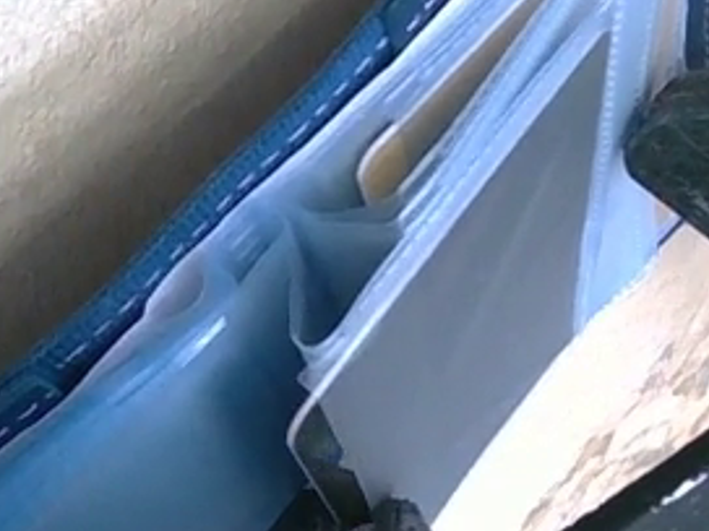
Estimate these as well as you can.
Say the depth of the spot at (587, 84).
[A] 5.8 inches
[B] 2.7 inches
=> A
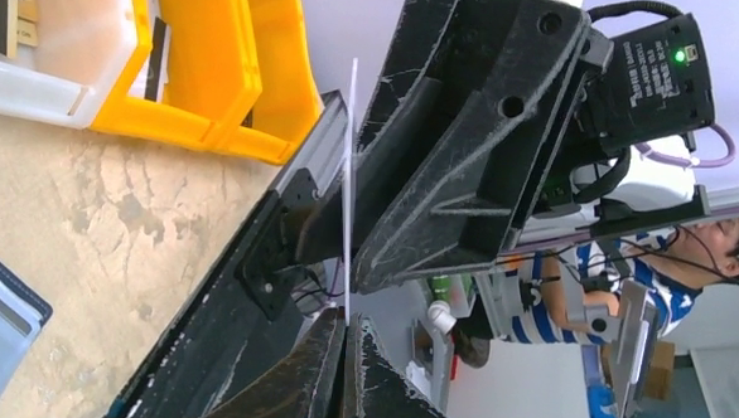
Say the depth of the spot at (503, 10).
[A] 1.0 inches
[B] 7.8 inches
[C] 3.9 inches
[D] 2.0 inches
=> B
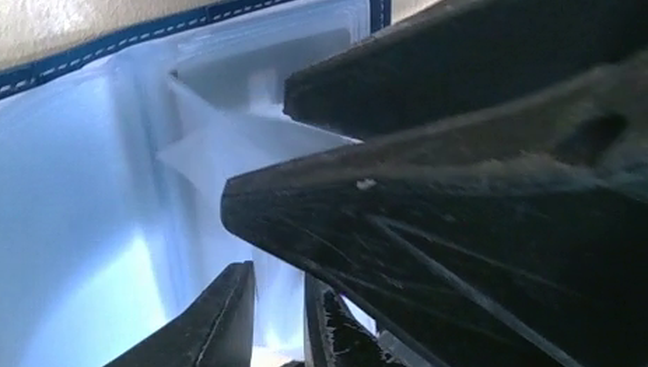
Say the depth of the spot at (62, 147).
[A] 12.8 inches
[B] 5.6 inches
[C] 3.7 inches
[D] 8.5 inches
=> B
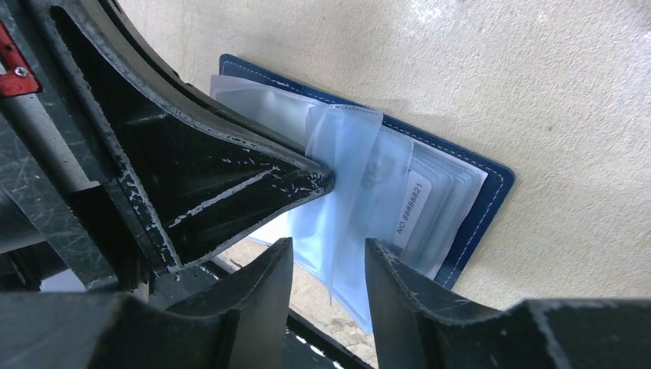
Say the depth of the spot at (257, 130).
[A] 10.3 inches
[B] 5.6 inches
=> B
